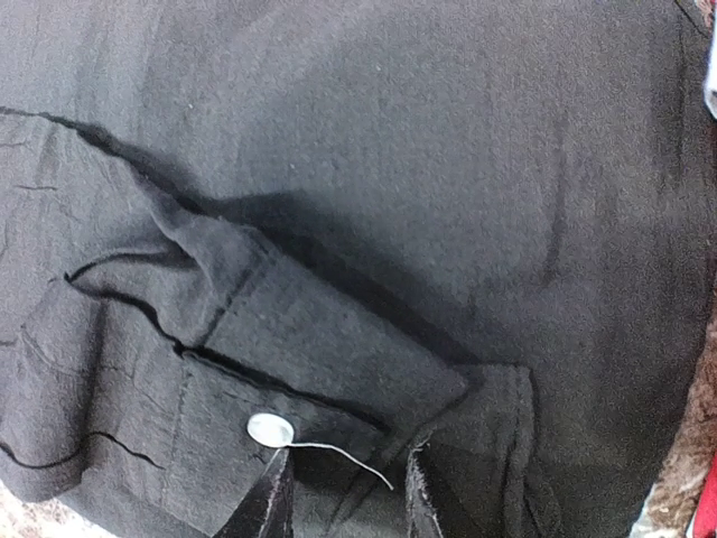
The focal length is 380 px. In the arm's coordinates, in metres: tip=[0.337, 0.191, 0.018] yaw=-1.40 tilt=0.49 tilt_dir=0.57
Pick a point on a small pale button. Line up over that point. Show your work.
Small pale button: pixel (267, 428)
Going straight down, the gripper lands at: (350, 464)
Offset right in the picture ~ -0.020 m
Offset up in the picture ~ 0.012 m
Picture right, in the arm's axes = (cos(yaw), sin(yaw)) = (cos(-1.40), sin(-1.40)) = (0.170, -0.985)
Picture up, in the arm's axes = (-sin(yaw), cos(yaw)) = (0.985, 0.170)
Move = offset right * picture right + offset up * picture up = -0.020 * (0.170, -0.985) + 0.012 * (0.985, 0.170) = (0.008, 0.022) m
Goal = tip + move = (0.337, 0.191) + (0.008, 0.022) = (0.345, 0.213) m
Distance to move = sqrt(0.008**2 + 0.022**2) = 0.023 m
Lined up before the move (within 0.02 m)? 0.023 >= 0.02, so no
